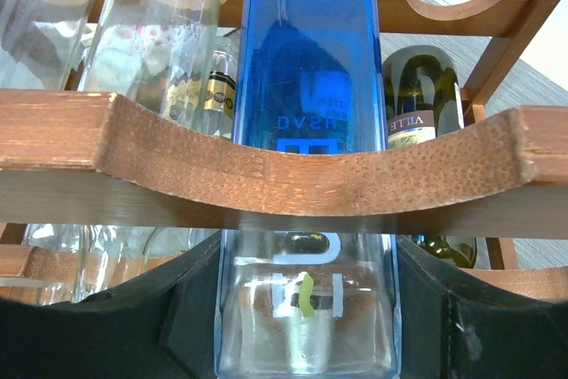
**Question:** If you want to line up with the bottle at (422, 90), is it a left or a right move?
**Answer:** right

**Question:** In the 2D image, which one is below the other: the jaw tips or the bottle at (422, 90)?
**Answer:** the jaw tips

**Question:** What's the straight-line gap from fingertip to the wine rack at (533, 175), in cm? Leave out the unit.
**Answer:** 10.4

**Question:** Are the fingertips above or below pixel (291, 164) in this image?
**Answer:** below

